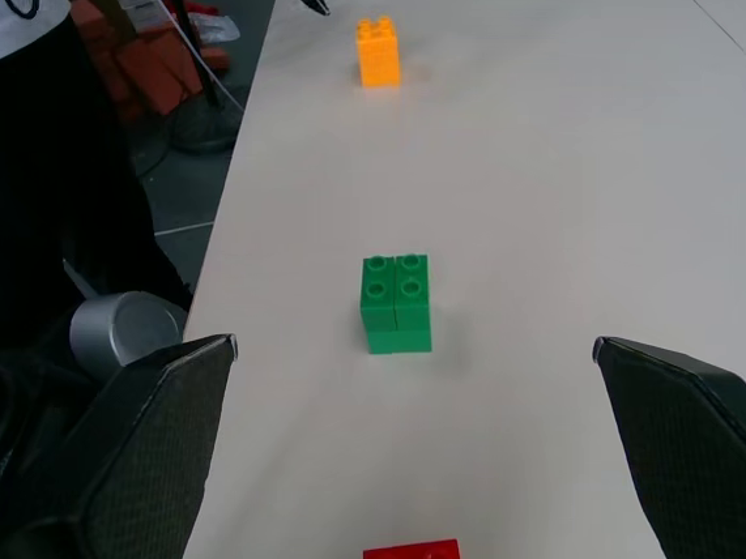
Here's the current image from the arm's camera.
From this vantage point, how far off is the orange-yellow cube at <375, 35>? 39 cm
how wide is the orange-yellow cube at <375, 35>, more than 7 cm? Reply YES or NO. NO
